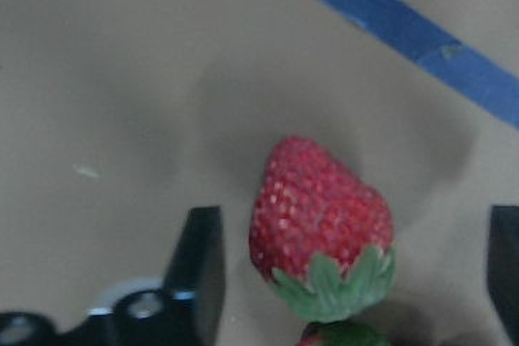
Q: Measured side to side, is the small red strawberry located at x=320, y=229 larger than 2 cm?
A: yes
